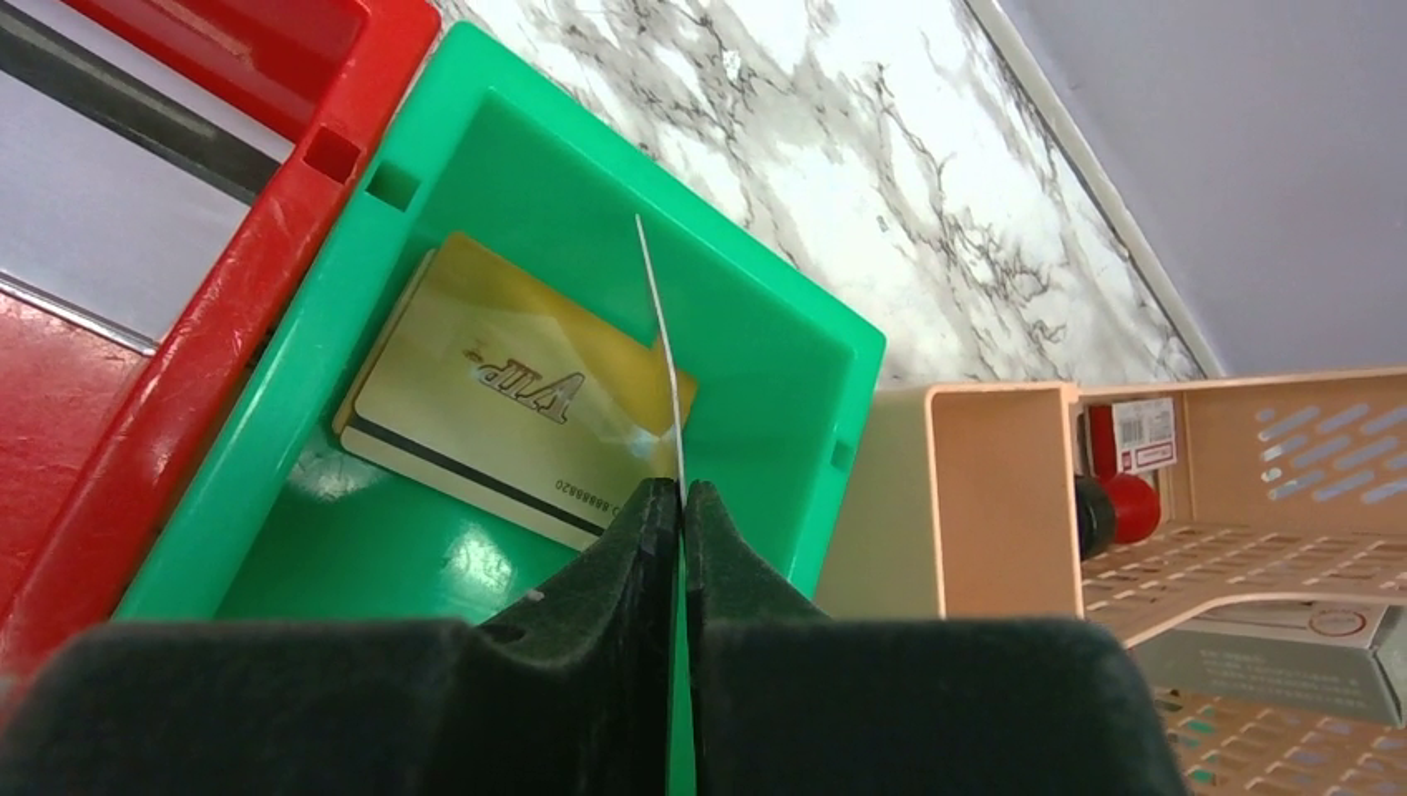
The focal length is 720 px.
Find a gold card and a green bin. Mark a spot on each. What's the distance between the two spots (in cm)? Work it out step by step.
Gold card: at (510, 402), depth ~ 19.1 cm
Green bin: at (306, 538), depth ~ 17.0 cm
Difference across the image ~ 5.4 cm
Depth difference = 19.1 - 17.0 = 2.1 cm
Distance = sqrt(difference across the image**2 + depth difference**2) = sqrt(5.4**2 + 2.1**2) = 5.8 cm
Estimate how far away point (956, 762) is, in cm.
3.0
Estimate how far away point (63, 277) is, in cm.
14.1
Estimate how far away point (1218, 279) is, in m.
0.447
